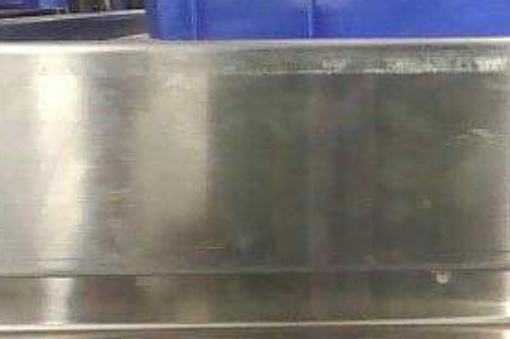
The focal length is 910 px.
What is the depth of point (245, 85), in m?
0.259
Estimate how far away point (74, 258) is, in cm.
27.2
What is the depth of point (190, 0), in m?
0.516
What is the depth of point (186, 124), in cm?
26.2
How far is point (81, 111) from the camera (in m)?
0.261
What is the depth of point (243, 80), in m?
0.259
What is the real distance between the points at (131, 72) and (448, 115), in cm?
9.1
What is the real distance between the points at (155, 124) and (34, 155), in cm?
3.7
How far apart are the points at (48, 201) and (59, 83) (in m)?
0.035
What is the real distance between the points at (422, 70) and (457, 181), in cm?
3.4
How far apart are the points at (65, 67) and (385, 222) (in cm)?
10.2
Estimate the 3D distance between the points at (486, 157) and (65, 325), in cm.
15.3
